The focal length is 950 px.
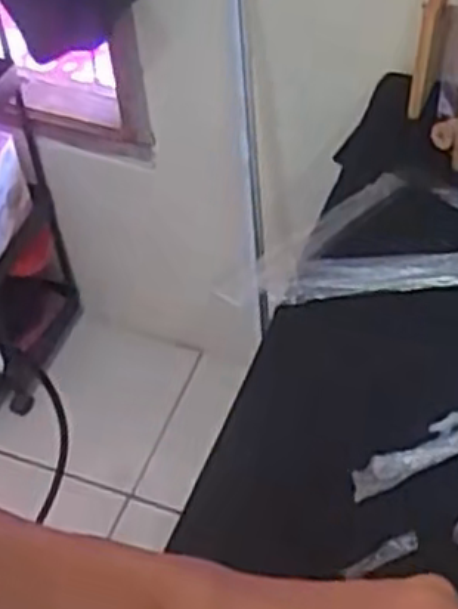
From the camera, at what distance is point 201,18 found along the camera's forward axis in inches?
41.35

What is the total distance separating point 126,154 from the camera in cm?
136.4

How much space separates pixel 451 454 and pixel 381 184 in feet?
0.96

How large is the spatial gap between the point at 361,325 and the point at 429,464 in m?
0.14

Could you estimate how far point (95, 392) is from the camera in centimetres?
188.6

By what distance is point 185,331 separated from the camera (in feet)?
5.34

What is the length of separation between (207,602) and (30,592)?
0.08m

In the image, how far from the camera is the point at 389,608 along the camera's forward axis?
36.0 centimetres

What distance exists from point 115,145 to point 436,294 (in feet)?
2.14

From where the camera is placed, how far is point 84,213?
1.50 metres

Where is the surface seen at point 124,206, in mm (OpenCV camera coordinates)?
(-156, -149, 1445)

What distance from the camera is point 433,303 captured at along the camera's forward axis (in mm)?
847

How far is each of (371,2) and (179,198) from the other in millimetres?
456

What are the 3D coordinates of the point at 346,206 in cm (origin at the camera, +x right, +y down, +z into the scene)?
(11.6, -9.7, 93.4)

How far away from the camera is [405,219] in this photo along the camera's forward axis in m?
0.92

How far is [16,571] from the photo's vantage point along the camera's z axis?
1.407 ft

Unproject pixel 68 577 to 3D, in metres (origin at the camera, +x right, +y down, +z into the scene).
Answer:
(-0.063, 0.106, 0.413)
